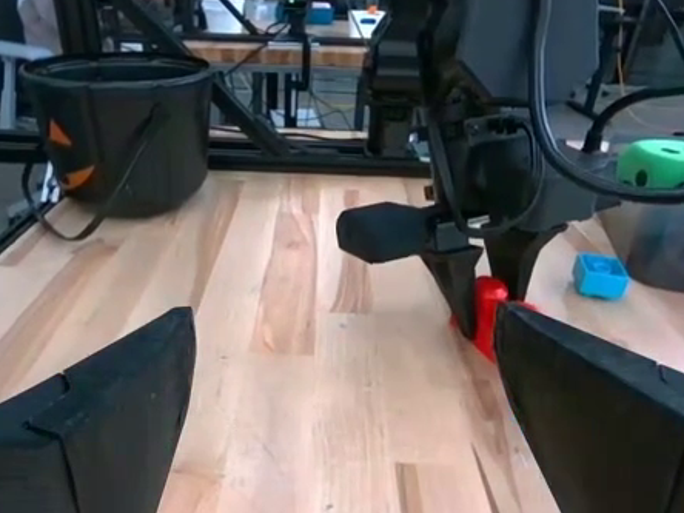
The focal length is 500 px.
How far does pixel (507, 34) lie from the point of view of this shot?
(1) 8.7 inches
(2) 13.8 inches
(1) 8.7 inches
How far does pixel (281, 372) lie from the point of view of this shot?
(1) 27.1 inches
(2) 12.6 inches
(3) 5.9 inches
(2) 12.6 inches
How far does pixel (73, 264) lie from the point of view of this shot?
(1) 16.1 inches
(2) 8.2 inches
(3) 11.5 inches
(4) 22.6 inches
(1) 16.1 inches
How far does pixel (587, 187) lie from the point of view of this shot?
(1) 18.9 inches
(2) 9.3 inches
(2) 9.3 inches
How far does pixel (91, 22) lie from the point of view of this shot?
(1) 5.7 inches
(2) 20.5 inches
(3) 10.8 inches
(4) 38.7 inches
(2) 20.5 inches
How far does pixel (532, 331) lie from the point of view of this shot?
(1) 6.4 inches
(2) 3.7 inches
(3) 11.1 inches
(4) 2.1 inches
(2) 3.7 inches
